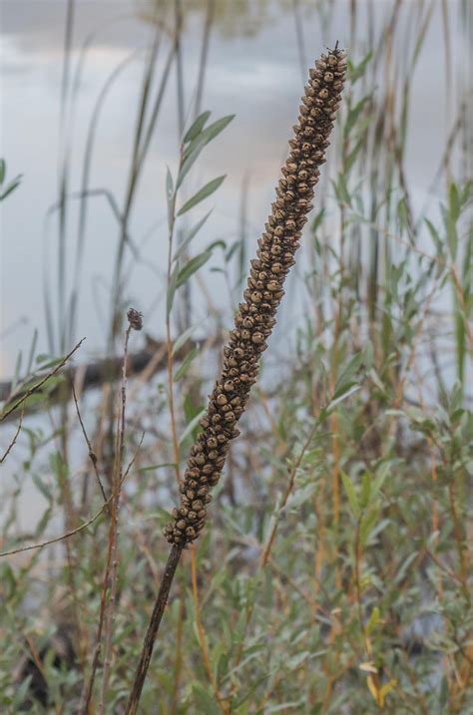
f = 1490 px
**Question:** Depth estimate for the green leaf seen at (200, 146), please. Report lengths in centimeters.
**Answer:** 114.2 cm

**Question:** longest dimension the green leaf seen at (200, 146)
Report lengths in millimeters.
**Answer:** 70 mm

